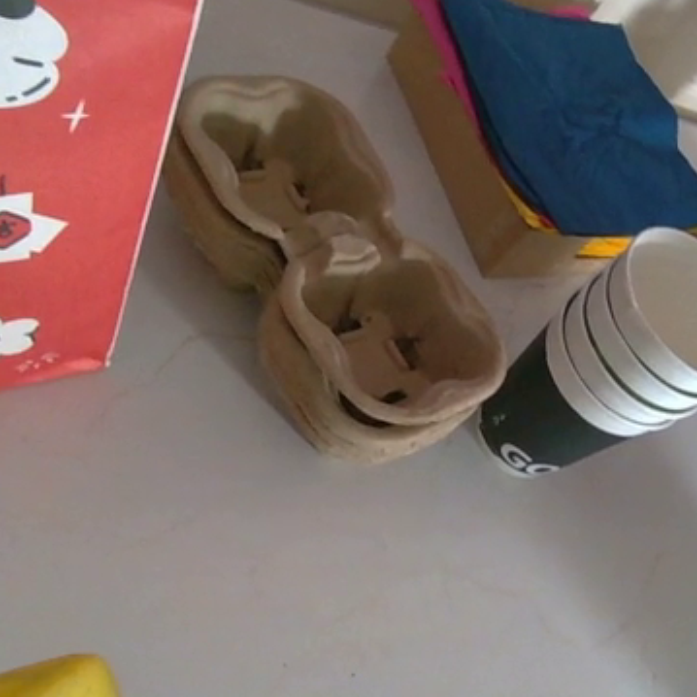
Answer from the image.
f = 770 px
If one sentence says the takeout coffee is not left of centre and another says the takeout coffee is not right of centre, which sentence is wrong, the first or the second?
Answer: The second.
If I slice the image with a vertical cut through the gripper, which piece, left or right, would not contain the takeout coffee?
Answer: Left.
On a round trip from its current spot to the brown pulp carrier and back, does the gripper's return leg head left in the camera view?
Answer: No.
